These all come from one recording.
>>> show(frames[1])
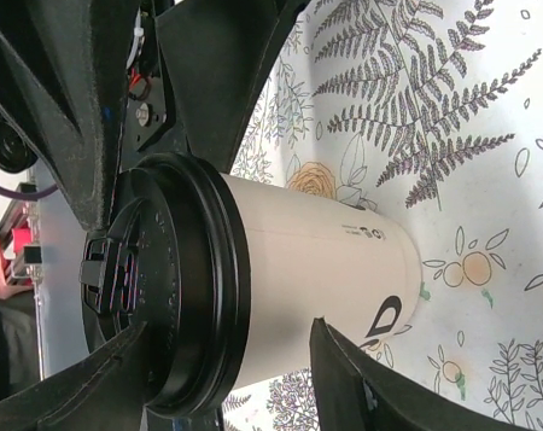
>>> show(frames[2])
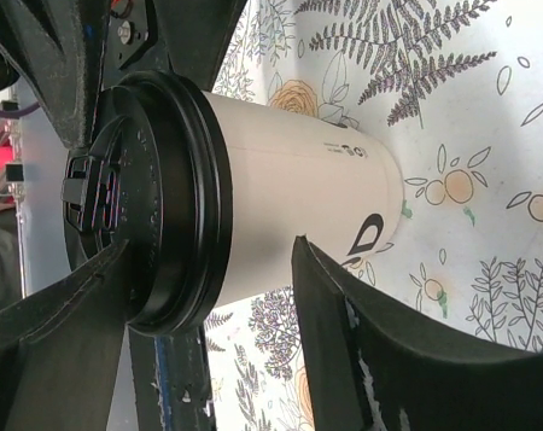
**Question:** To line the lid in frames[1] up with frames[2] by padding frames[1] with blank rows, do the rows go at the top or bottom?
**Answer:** bottom

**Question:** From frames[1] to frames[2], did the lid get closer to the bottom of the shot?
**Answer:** no

